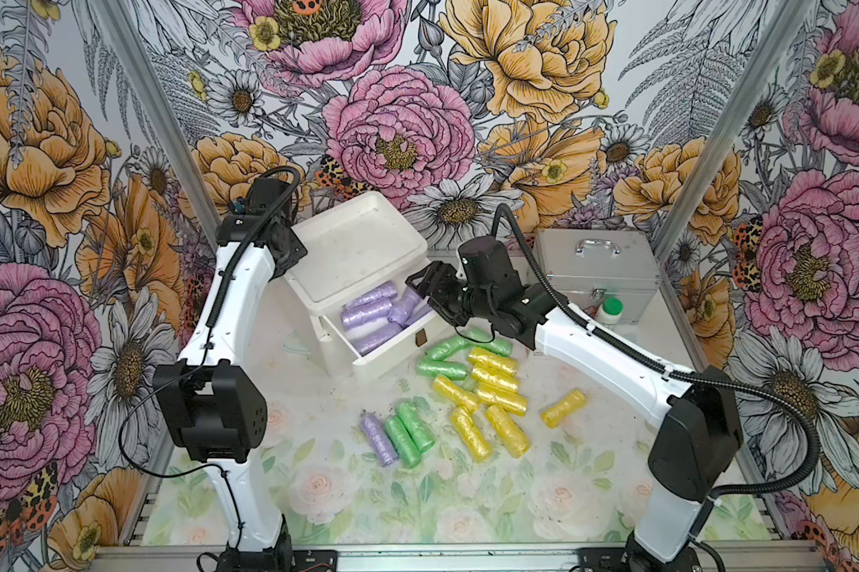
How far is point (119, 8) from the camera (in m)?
0.797
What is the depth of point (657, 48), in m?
0.876
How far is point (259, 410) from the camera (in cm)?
54.8
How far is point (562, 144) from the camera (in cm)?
102.3
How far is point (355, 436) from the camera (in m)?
0.911
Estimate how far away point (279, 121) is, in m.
0.984
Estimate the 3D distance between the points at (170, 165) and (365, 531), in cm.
87.1
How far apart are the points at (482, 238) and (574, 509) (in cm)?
53.6
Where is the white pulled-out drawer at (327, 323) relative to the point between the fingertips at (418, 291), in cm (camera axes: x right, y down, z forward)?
-16.3, 5.8, -1.1
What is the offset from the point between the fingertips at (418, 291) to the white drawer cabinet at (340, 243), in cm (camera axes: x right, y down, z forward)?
-16.1, -9.9, 10.6
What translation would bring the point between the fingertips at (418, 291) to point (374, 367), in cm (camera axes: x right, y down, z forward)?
-7.3, 13.0, -5.3
